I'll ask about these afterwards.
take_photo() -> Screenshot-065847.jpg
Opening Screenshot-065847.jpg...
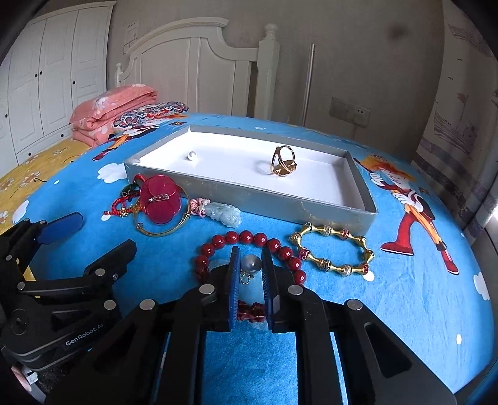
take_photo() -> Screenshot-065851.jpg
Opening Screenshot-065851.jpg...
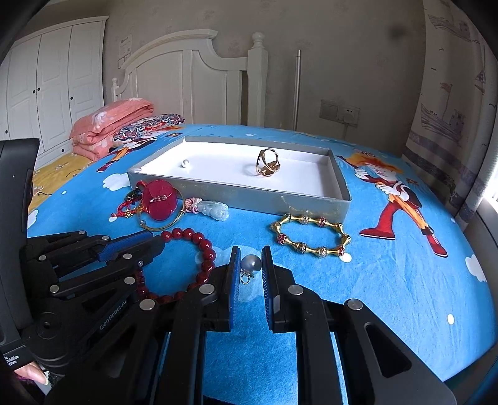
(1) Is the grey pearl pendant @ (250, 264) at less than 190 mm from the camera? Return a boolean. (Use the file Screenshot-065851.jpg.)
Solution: true
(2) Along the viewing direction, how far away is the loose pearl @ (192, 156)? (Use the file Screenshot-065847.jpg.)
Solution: approximately 273 mm
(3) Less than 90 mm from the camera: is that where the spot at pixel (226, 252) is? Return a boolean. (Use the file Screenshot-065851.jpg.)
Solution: false
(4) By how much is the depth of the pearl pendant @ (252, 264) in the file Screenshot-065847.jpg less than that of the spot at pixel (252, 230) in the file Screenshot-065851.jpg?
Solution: 79 mm
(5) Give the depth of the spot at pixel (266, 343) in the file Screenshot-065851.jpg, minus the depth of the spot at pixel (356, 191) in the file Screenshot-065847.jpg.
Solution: -115 mm
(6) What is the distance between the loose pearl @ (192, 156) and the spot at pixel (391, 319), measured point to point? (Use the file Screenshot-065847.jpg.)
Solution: approximately 311 mm
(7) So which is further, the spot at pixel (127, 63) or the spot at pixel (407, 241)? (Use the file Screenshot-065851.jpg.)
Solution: the spot at pixel (127, 63)
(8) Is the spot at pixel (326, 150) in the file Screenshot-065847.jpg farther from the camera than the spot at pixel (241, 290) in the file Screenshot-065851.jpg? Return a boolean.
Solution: true
